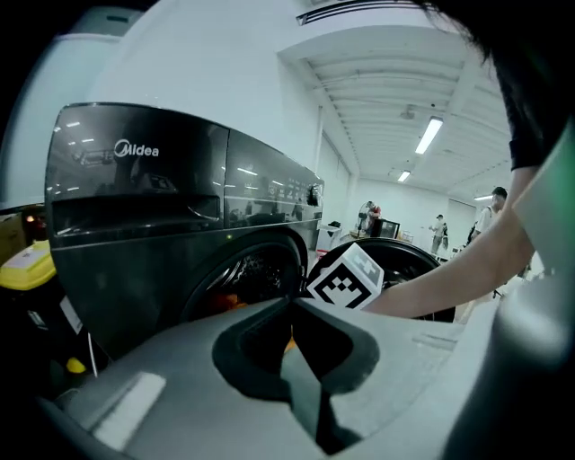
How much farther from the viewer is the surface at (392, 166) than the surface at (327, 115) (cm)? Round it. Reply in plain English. The depth offset of the surface at (392, 166) relative to the surface at (327, 115) is 160 cm.
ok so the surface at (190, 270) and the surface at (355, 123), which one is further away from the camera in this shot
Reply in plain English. Between the surface at (190, 270) and the surface at (355, 123), the more distant from the lens is the surface at (355, 123).
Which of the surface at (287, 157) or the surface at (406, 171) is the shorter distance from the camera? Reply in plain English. Of the two, the surface at (287, 157) and the surface at (406, 171), the one nearest the camera is the surface at (287, 157).
